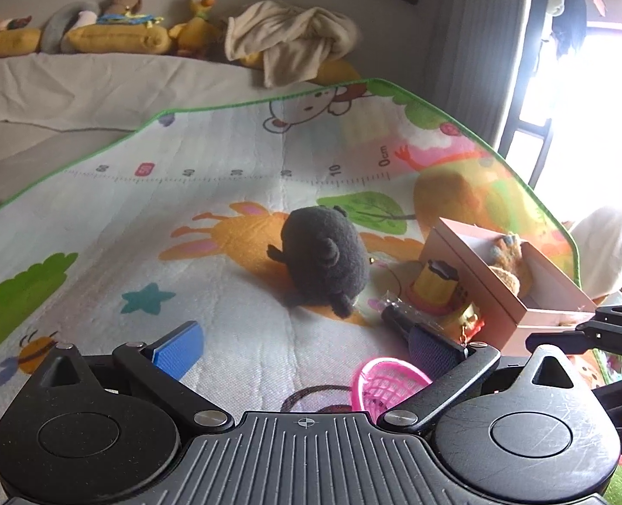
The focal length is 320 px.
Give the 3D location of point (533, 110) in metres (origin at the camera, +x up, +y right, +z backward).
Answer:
(1.317, 2.105, -2.285)

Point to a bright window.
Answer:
[597,113]

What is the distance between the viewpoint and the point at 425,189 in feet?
1.83

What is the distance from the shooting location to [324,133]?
0.67m

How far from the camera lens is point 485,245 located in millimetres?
425

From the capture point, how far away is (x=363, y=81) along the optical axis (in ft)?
2.28

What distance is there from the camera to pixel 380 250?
0.43m

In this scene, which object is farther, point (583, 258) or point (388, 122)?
point (583, 258)

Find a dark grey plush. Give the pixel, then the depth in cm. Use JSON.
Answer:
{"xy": [325, 260], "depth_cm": 23.7}

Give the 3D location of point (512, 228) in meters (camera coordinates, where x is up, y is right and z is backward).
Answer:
(0.042, 0.362, -0.498)

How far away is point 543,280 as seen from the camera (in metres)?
0.40

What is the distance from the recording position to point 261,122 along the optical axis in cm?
71.8

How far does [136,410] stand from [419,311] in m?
0.30

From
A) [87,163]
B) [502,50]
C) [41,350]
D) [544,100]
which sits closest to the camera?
[41,350]

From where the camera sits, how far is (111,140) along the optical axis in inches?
30.67

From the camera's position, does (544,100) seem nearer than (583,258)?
No

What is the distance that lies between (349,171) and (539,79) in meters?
2.73

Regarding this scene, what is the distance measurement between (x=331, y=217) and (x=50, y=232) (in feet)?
1.50

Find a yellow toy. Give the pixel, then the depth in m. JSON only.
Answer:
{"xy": [436, 286], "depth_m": 0.316}

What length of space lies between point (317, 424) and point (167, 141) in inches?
29.97
